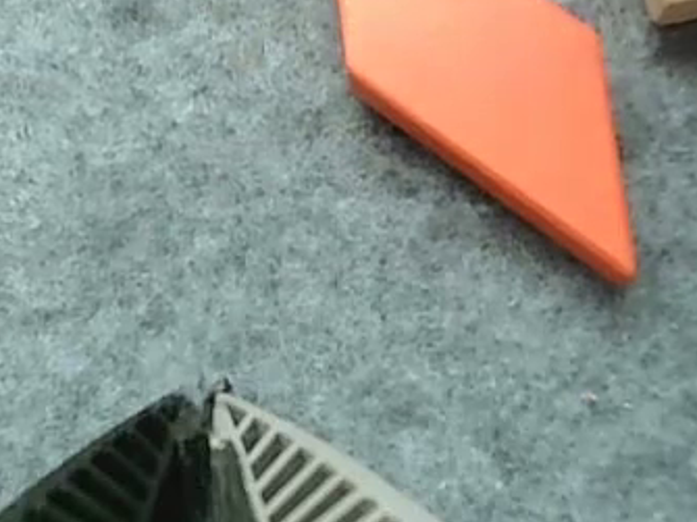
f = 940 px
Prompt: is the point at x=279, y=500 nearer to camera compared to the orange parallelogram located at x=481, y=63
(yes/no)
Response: yes

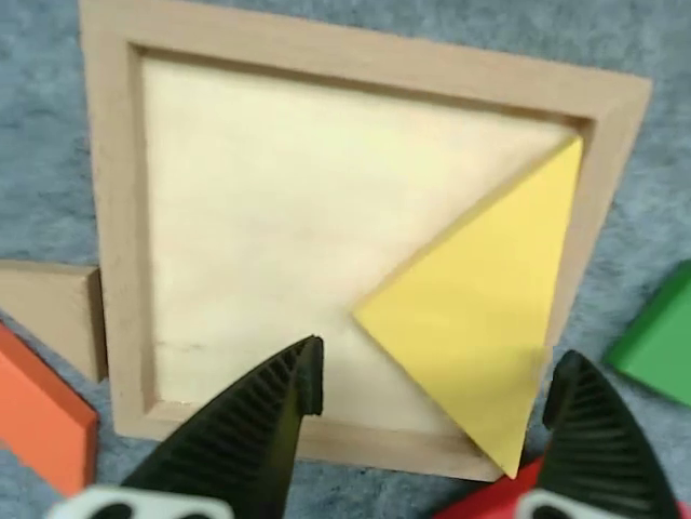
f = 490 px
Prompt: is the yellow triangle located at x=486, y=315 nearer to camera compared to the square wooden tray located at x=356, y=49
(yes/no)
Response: no

